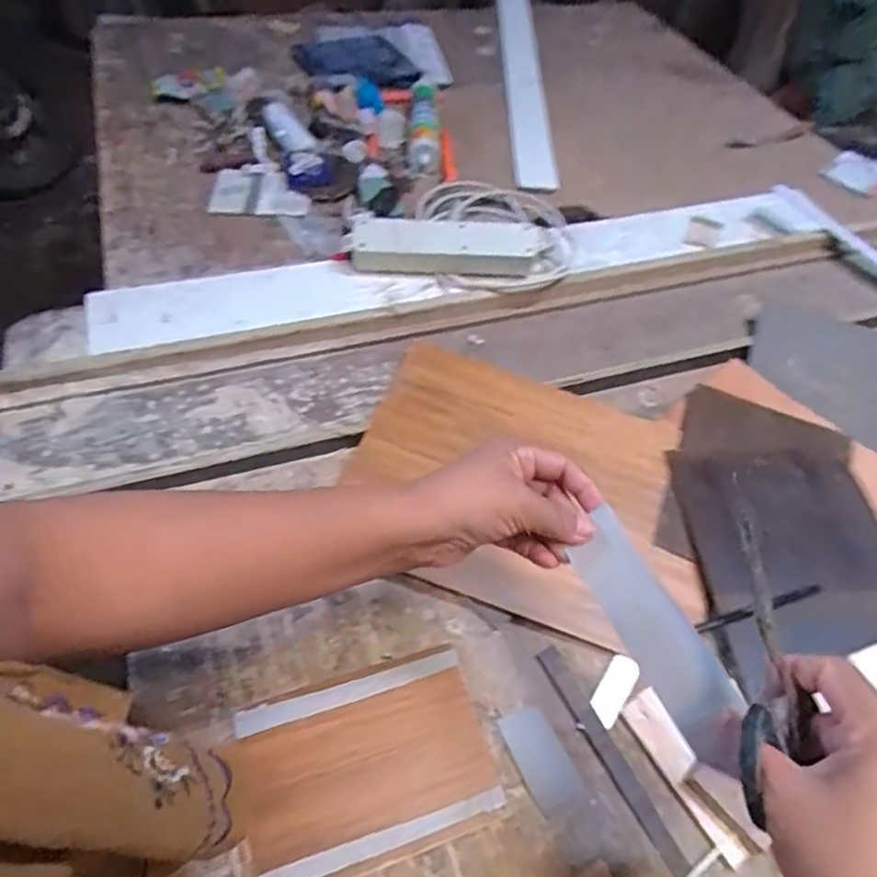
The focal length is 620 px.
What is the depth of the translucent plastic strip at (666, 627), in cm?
34.9
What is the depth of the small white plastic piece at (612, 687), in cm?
50.8
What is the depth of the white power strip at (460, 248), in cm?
79.0
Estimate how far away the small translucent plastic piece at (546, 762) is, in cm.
47.6
